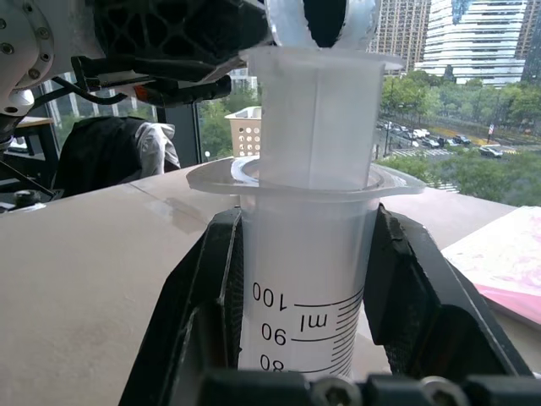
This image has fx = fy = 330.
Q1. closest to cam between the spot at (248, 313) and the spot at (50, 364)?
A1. the spot at (248, 313)

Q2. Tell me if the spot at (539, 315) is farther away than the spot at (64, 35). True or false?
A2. true

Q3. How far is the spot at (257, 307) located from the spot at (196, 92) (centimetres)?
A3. 9.7cm

